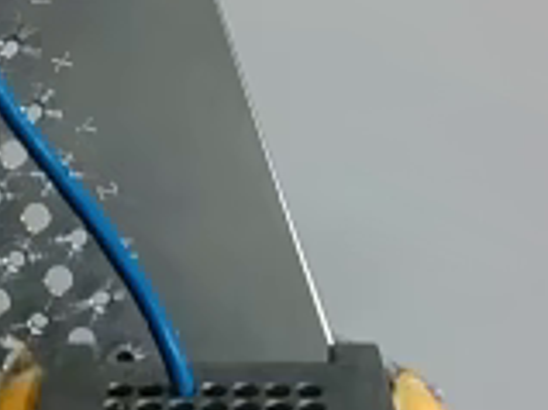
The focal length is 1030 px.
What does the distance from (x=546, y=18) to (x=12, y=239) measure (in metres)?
0.19

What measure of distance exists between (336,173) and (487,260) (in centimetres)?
6.2

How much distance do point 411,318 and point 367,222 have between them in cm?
3.8

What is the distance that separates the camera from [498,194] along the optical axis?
0.36 metres

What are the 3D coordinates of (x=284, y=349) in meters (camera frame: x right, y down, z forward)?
(0.003, 0.045, 0.318)

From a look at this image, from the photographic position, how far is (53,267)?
305 mm

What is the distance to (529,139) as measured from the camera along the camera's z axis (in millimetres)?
356

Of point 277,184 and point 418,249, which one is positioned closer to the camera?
point 277,184

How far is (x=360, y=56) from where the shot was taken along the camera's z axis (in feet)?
1.12

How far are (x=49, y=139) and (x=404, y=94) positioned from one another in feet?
0.38

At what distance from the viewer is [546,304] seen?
364 millimetres

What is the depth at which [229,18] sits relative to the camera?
328 mm

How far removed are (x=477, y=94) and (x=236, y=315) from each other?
0.11 meters

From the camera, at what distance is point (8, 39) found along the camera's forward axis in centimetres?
30.4

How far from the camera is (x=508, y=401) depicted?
0.37m

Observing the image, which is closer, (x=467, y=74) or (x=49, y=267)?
(x=49, y=267)

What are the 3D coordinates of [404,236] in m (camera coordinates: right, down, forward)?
(0.044, 0.011, 0.351)

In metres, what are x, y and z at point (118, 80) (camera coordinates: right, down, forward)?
(-0.046, -0.037, 0.308)

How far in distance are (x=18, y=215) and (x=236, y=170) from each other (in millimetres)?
66

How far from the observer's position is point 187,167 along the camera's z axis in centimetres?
31.3
